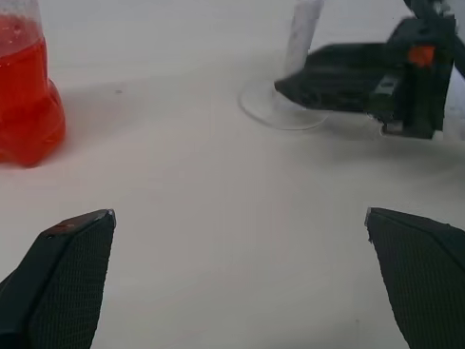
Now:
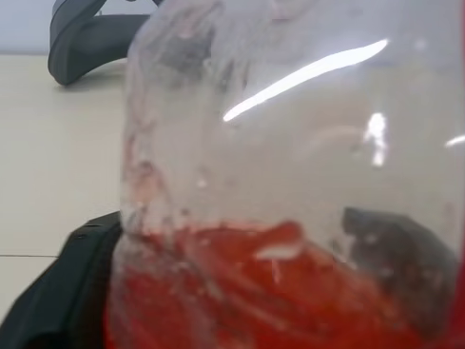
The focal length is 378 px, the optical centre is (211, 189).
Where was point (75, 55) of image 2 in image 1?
out of view
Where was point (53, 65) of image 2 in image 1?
out of view
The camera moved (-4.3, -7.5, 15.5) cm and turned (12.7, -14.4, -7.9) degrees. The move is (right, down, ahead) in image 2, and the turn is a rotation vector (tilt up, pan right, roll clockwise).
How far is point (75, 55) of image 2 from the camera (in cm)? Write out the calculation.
In image 1: out of view, so can't triangulate
Estimated depth ≈ 35.6 cm
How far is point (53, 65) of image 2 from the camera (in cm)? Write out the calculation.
In image 1: out of view, so can't triangulate
Estimated depth ≈ 35.3 cm
